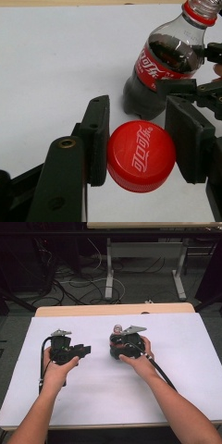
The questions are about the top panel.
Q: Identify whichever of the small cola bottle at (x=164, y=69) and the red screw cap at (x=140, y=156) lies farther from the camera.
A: the small cola bottle
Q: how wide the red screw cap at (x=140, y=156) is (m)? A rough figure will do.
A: 0.03 metres
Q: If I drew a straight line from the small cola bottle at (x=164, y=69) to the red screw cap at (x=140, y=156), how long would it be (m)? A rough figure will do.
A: 0.14 metres
